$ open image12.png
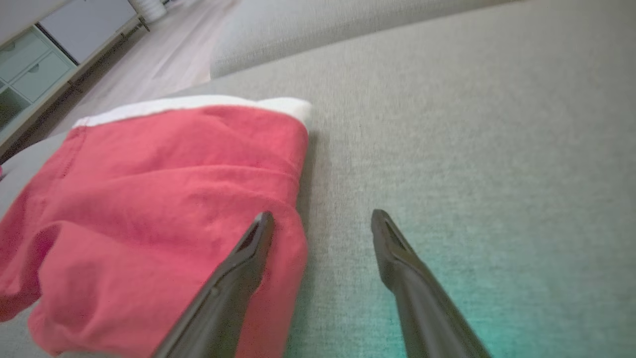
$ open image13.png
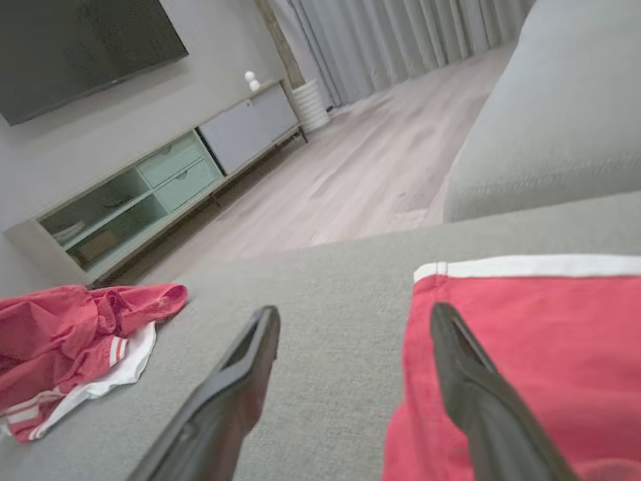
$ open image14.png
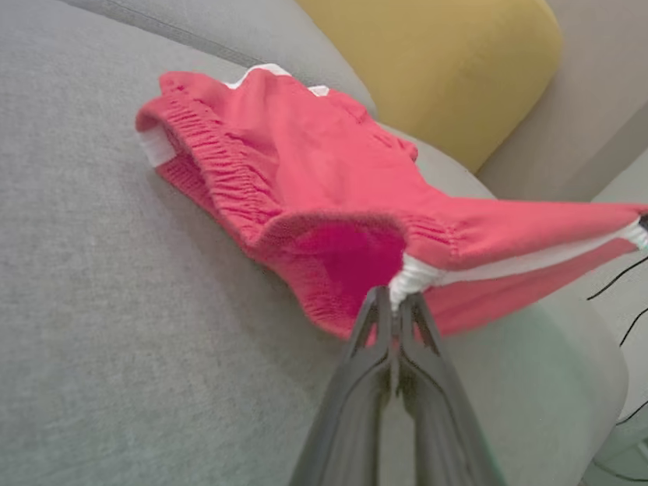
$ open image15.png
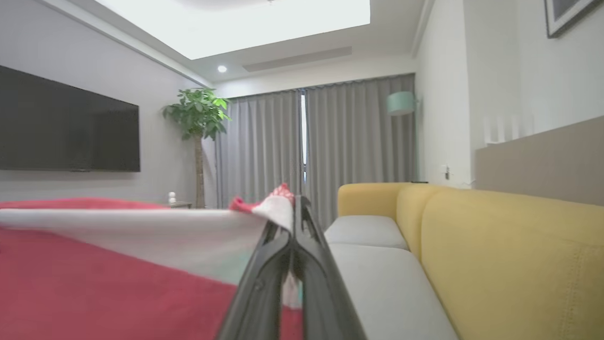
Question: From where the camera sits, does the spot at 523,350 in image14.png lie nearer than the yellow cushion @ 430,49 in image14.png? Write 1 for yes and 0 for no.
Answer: 1

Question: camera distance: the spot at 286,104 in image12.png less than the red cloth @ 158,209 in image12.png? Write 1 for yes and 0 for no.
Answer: 0

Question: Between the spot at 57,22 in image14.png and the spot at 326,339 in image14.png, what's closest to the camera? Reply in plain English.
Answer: Weighing the spot at 57,22 in image14.png against the spot at 326,339 in image14.png for camera distance, the nearer is the spot at 326,339 in image14.png.

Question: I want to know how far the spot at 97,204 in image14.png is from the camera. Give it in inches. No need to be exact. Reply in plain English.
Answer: The distance between the lens and the spot at 97,204 in image14.png is 7 in.

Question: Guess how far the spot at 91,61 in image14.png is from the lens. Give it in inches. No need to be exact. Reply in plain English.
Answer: The distance between the camera and the spot at 91,61 in image14.png comes out to 10 in.

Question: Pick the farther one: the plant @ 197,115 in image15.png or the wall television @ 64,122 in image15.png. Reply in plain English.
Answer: Between the wall television @ 64,122 in image15.png and the plant @ 197,115 in image15.png, the one that lies farther from the camera is the plant.

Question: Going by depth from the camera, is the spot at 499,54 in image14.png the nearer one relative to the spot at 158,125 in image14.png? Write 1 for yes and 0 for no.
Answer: 0

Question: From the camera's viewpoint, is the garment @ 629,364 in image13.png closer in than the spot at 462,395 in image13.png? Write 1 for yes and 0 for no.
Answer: 0

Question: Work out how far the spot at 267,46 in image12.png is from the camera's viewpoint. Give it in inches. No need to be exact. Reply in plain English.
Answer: Relative to the camera, the spot at 267,46 in image12.png sits at a depth of 17 in.

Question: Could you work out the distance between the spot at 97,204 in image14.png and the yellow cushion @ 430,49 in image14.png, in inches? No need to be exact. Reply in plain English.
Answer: The direct distance between the spot at 97,204 in image14.png and the yellow cushion @ 430,49 in image14.png works out to 29 in.

